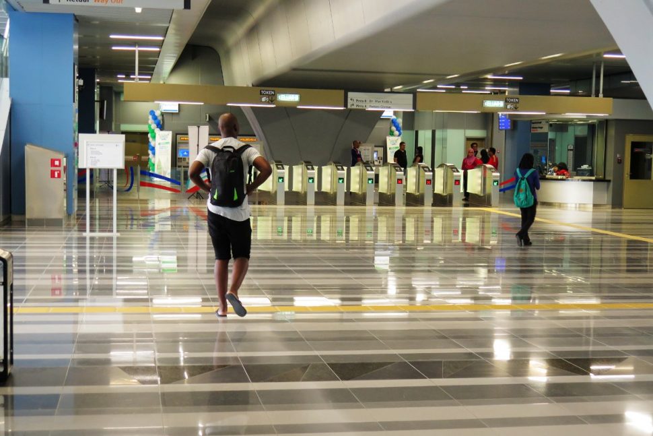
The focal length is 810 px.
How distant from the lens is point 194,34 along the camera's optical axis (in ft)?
105

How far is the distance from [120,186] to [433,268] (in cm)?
1703

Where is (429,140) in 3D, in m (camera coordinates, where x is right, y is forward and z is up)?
(5.28, 41.56, 3.96)

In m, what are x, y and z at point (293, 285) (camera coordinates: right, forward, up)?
(-0.36, 8.97, -0.74)

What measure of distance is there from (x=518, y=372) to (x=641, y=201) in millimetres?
21435

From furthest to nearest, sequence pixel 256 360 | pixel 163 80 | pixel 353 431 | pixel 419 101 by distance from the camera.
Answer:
1. pixel 163 80
2. pixel 419 101
3. pixel 256 360
4. pixel 353 431

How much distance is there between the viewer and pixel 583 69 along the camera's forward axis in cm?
2581

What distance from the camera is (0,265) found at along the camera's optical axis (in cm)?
528

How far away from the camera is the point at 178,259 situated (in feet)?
35.8

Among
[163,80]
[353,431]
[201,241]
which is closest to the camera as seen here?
[353,431]

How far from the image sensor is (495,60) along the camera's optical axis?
18.5m

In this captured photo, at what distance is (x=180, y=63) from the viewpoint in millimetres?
36188

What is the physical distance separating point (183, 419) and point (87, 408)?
1.94 ft

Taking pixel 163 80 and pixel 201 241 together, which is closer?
pixel 201 241

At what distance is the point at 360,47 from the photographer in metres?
16.5

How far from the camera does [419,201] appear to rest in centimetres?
2527

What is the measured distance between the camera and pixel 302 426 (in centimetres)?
430

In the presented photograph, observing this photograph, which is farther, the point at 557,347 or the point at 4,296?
the point at 557,347

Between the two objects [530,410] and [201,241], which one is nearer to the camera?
[530,410]

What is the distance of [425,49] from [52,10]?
734cm

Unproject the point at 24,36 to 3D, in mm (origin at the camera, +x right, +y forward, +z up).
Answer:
(-5910, 15914, 3545)

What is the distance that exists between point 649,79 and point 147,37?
16.9m

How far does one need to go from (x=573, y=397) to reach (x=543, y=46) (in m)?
12.1
